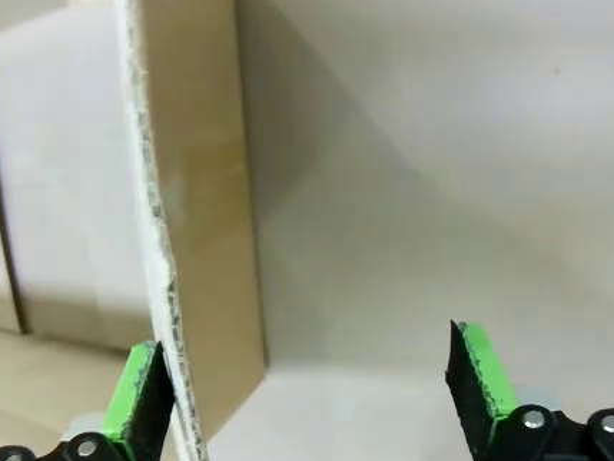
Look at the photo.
Input: the depth at the spot at pixel column 132, row 173?
Output: about 31.4 centimetres
Input: Can you tell how far the spot at pixel column 613, row 381 is from the camera?
Output: about 24.3 centimetres
Input: Depth estimate for the spot at pixel column 401, row 277, please.
Output: about 27.5 centimetres
